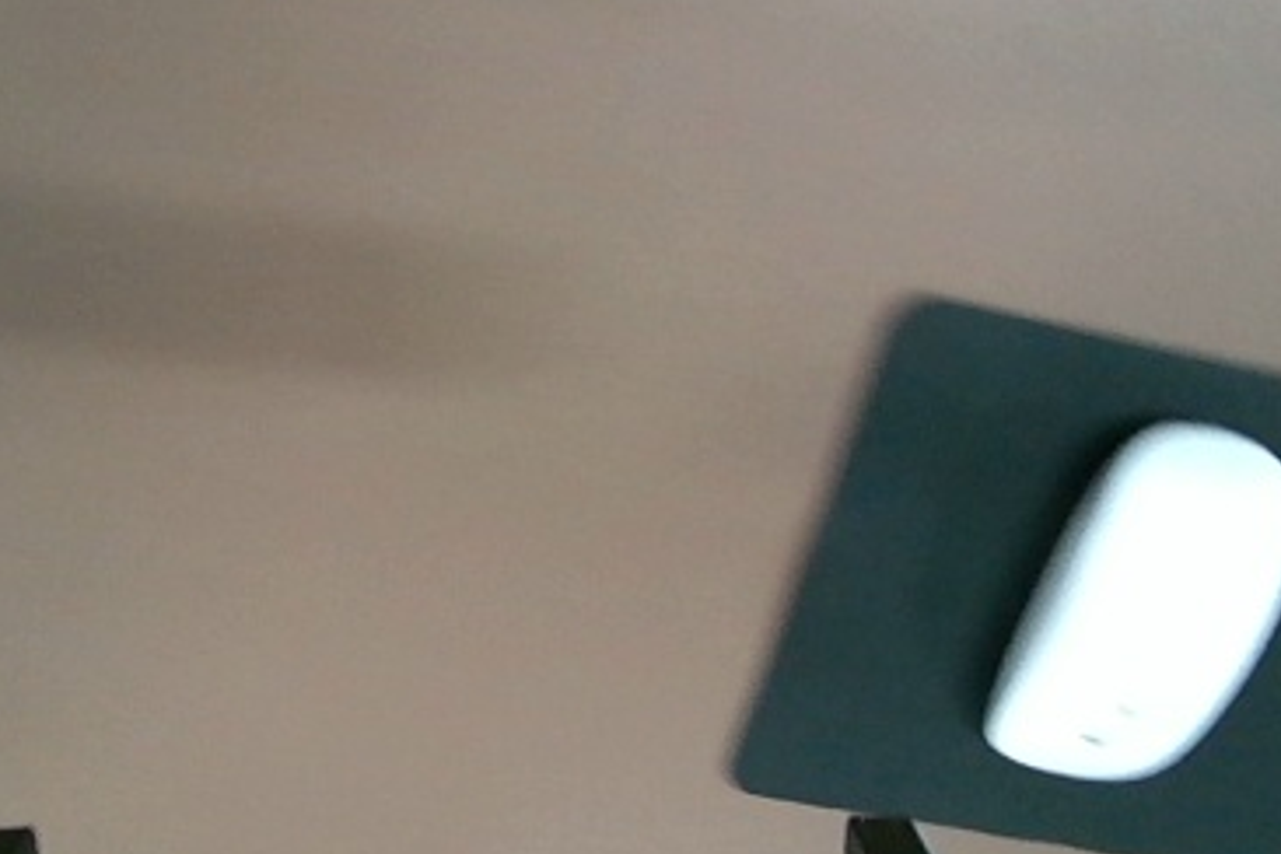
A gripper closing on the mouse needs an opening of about 61 millimetres.
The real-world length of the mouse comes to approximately 105 millimetres.
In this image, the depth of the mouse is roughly 346 millimetres.
